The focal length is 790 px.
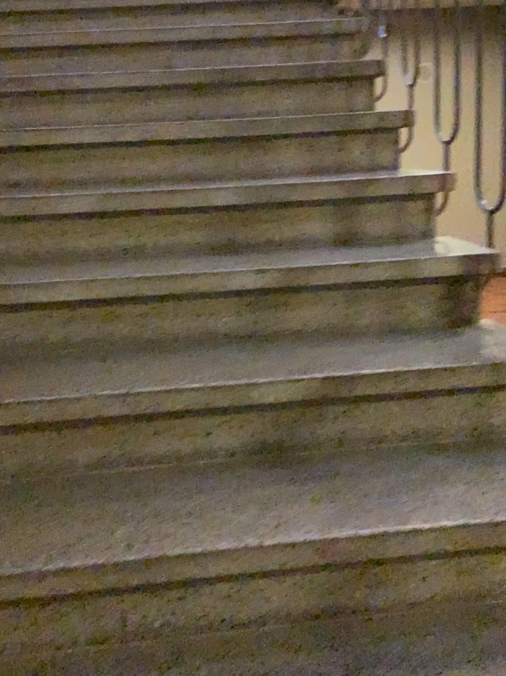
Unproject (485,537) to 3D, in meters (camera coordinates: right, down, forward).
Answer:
(0.37, 0.32, 1.29)

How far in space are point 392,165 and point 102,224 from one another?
0.85 metres

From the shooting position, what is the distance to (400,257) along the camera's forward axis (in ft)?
6.11

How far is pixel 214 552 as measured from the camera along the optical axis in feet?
4.07

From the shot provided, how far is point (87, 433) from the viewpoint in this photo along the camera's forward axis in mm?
1516

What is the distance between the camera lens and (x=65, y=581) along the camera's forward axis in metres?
1.23

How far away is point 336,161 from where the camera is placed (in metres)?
2.30

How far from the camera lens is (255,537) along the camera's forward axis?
125cm

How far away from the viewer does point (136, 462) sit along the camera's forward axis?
1.50 m

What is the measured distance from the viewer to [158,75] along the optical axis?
8.26 feet

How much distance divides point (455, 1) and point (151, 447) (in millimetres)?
1411

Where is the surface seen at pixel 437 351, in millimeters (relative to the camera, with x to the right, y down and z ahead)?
(376, 26, 1616)

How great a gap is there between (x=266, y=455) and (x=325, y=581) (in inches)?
11.9

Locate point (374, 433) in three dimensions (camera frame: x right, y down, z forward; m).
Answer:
(0.24, 0.19, 1.57)

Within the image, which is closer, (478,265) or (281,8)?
(478,265)

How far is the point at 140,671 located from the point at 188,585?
0.15 metres

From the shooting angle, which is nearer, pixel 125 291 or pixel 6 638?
pixel 6 638

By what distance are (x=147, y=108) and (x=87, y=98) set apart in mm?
195

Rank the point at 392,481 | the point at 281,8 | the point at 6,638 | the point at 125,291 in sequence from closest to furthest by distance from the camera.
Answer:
1. the point at 6,638
2. the point at 392,481
3. the point at 125,291
4. the point at 281,8

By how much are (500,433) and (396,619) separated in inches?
18.5

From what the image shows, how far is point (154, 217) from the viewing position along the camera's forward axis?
208 centimetres

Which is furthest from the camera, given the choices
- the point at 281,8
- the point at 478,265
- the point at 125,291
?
the point at 281,8

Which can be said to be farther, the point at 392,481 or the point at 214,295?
the point at 214,295
